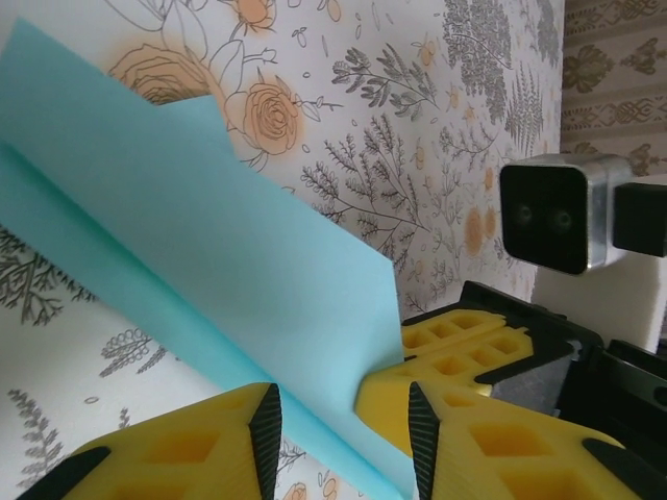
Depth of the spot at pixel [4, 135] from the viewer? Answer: 8.9 centimetres
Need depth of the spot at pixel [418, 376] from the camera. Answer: 12.8 centimetres
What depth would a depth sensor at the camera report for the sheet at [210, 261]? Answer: 10.8 centimetres
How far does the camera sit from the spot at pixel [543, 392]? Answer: 12.9 centimetres
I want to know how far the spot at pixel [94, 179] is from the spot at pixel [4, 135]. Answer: 1.9 centimetres
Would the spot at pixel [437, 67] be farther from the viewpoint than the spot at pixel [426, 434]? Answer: yes
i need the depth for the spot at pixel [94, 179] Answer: 9.6 centimetres
